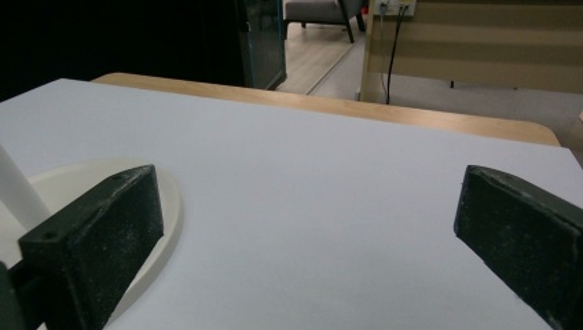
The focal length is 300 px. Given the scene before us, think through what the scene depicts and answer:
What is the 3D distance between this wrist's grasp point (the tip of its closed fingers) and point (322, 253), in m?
0.128

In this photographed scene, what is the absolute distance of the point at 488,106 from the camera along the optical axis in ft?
6.167

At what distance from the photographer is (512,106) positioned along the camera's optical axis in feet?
6.142

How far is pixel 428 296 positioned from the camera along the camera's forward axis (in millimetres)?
194

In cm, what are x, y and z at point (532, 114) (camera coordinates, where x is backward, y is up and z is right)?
(-177.5, 29.9, 144.8)

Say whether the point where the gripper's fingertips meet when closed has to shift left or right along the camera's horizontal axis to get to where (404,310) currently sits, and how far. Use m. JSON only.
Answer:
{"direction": "right", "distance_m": 0.063}

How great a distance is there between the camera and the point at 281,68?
7.031 ft

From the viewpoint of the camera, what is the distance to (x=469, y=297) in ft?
0.628

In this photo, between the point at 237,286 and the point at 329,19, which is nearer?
the point at 237,286

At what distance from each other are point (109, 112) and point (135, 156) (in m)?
0.149

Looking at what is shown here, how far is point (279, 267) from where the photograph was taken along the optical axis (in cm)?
21.7

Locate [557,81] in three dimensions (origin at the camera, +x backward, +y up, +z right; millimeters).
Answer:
(-1197, 334, 1075)

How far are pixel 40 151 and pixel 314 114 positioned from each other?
1.133 ft

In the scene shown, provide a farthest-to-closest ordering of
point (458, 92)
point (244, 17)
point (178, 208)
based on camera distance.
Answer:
point (458, 92), point (244, 17), point (178, 208)

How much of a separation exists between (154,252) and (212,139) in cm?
17.5

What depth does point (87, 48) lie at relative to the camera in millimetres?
1129

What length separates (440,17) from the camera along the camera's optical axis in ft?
4.103

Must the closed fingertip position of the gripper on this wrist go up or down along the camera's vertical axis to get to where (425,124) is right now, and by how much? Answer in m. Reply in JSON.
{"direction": "up", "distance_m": 0.062}

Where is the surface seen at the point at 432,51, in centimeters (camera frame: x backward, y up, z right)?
(-133.5, 50.8, 63.5)

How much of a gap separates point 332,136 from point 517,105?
2.087m

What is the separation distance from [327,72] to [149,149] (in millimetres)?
2273

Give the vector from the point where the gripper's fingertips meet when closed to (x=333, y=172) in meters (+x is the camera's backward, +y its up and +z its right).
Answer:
(-0.190, -0.001, 0.034)

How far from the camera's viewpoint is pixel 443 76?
1.366 meters

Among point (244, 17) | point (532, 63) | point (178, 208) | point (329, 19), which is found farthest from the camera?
point (329, 19)

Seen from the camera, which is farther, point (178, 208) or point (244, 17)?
point (244, 17)

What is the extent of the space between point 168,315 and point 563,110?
7.776ft

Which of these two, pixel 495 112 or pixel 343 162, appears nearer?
pixel 343 162
